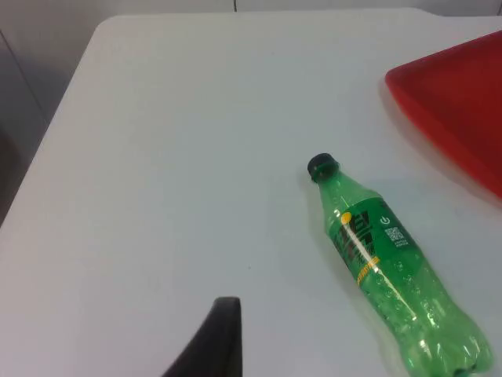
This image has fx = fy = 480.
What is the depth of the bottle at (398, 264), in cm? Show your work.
Real size ≈ 5.7 cm
Endpoints: (360, 287), (421, 251)
Apparent size = √((421 - 360)² + (287 - 251)²) = 71 px
Distance from the camera = focal length × real size / apparent size = 480 × 5.7 / 71 = 38.5 cm
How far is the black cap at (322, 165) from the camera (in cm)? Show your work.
Real size ≈ 2.8 cm
Endpoints: (309, 172), (335, 160)
Apparent size = √((335 - 309)² + (172 - 160)²) = 29 px
Distance from the camera = focal length × real size / apparent size = 480 × 2.8 / 29 = 46.3 cm
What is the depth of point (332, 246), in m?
0.47
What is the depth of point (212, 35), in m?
0.71
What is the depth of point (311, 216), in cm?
49.1
